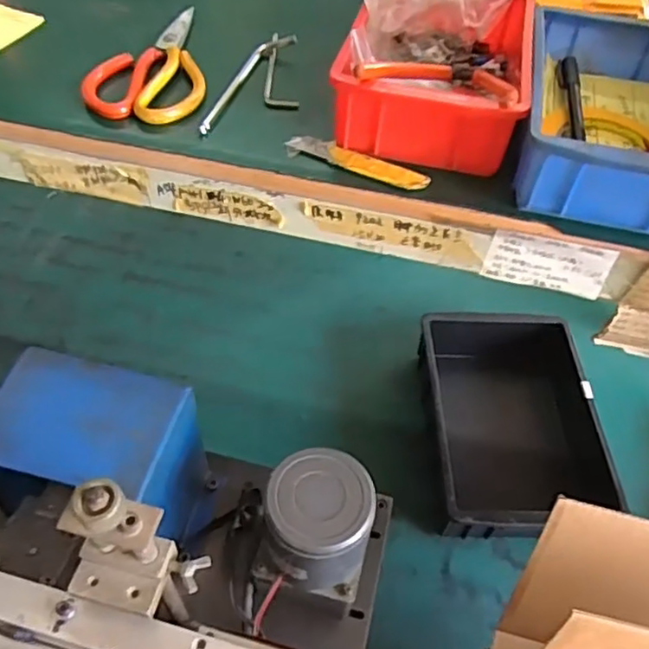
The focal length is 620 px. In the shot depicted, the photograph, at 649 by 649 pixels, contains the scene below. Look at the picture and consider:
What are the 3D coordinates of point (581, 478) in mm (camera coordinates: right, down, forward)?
(338, 201, 815)

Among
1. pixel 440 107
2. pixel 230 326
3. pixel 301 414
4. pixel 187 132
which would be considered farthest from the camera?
pixel 230 326

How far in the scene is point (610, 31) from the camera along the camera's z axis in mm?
490

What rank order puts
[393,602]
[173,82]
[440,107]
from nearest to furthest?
[440,107]
[173,82]
[393,602]

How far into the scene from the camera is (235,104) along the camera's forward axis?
489mm

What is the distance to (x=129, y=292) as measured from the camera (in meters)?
0.958

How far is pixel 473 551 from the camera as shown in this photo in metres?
0.731

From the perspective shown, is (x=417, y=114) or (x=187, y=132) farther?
(x=187, y=132)

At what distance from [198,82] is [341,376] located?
45.6 cm

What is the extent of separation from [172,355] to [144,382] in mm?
394

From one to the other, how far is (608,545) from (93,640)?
13.45 inches

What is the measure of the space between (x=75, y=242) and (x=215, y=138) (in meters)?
0.656

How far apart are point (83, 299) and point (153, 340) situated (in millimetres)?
157

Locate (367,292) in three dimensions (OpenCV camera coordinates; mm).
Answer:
(67, -51, 968)

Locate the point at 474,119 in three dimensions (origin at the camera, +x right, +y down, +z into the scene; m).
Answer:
(0.099, -0.135, 0.409)

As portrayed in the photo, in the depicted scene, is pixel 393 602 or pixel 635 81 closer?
pixel 635 81

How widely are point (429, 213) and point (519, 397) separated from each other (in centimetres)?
50.7

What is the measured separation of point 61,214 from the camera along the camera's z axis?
106.4cm

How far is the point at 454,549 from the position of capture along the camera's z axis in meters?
0.728

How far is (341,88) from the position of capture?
1.382 feet

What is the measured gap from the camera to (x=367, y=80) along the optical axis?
1.355 feet

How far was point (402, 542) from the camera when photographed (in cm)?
72.0

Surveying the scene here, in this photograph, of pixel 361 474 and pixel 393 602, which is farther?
pixel 393 602
